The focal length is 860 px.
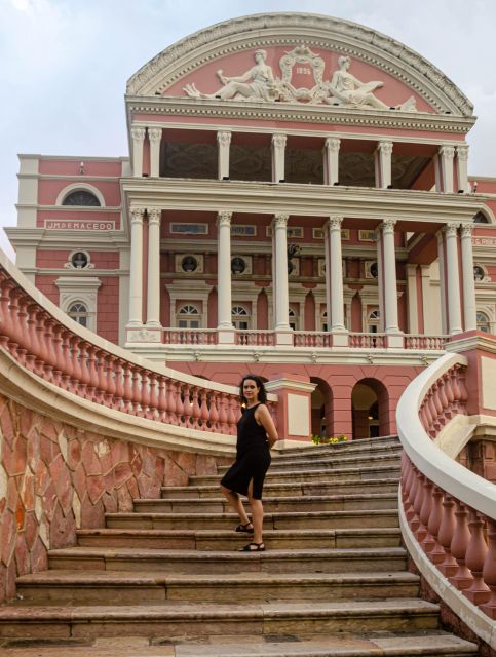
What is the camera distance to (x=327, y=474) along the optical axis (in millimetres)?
9289

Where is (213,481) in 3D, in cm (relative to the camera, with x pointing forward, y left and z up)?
(1003, 41, -179)

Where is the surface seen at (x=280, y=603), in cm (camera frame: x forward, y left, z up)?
(621, -24, -199)

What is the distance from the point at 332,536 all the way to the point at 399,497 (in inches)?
28.8

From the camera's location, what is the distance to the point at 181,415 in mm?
10820

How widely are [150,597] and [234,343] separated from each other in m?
20.0

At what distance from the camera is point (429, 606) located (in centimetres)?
598

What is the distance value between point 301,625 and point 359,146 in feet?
82.9

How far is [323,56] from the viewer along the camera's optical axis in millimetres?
29828

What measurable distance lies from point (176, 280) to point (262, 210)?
470cm

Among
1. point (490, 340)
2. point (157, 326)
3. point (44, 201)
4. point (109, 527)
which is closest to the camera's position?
point (109, 527)

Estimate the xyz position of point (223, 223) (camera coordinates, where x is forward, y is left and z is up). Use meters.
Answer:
(27.41, 0.79, 3.36)

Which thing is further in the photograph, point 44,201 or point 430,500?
point 44,201

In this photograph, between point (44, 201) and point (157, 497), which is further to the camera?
point (44, 201)

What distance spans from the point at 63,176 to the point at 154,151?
5522 millimetres

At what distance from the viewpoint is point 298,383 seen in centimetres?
1282

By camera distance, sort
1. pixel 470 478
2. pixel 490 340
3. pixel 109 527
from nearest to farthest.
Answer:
pixel 470 478 → pixel 109 527 → pixel 490 340

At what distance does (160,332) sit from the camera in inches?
1014

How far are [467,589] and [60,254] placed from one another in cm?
2684

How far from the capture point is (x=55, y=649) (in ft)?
17.2

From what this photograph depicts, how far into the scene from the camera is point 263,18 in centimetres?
2917

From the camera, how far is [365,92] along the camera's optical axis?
96.4 ft
